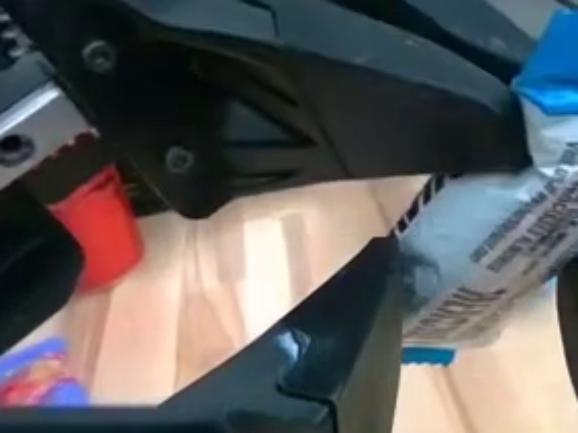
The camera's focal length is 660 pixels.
sensor-to-blue-and-white bar near (x=568, y=184) distance: 8.1 centimeters
pixel (x=15, y=286) distance to camera: 14.7 centimeters
sensor-to-pixel (x=348, y=164) distance: 10.8 centimeters
depth of pixel (x=99, y=121): 11.9 centimeters
pixel (x=362, y=239) depth (from camera): 45.9 centimeters
deeper of pixel (x=542, y=425) and pixel (x=43, y=158): pixel (x=542, y=425)
